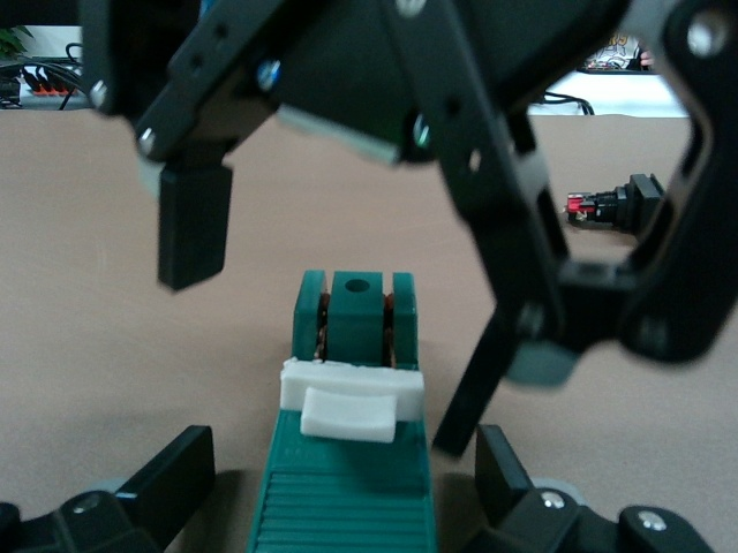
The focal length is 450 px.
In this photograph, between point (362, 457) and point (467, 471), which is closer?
point (362, 457)

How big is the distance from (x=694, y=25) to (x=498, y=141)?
0.031 m

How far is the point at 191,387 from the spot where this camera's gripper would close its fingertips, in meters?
0.067

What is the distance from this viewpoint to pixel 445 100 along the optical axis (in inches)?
3.13

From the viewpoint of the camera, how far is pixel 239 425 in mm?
163

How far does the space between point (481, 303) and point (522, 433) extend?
0.277 feet

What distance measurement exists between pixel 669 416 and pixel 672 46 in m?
0.153

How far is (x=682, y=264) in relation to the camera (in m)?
0.076

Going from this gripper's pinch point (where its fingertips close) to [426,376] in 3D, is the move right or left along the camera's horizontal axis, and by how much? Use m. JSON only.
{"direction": "right", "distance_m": 0.033}

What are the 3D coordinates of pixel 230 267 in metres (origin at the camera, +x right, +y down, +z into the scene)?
(-0.083, -0.008, 0.260)

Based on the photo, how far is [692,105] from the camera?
0.069 metres

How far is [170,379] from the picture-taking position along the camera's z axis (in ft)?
0.597

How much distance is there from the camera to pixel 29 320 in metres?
0.213

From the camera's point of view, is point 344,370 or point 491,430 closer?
point 344,370

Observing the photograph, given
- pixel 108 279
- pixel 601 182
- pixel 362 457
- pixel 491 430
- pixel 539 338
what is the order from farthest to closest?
pixel 601 182, pixel 108 279, pixel 491 430, pixel 362 457, pixel 539 338

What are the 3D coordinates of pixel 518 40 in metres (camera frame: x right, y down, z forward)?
(0.025, -0.042, 0.077)

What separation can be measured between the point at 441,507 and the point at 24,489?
0.131m

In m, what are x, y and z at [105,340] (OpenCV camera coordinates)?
(-0.121, 0.027, 0.202)

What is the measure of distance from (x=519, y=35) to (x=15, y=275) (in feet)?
0.935

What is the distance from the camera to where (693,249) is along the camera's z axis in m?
0.074

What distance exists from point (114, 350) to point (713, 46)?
21.9 centimetres

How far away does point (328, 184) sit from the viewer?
383 mm

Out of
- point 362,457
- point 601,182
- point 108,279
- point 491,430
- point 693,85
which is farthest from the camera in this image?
point 601,182

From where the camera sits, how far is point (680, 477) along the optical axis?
5.86 inches

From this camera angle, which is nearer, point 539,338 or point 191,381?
point 539,338

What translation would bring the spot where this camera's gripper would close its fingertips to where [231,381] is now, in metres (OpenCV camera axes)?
(-0.047, -0.021, 0.017)

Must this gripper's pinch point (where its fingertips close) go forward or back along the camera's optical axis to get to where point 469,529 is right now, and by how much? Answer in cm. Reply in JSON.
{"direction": "back", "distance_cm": 3.1}
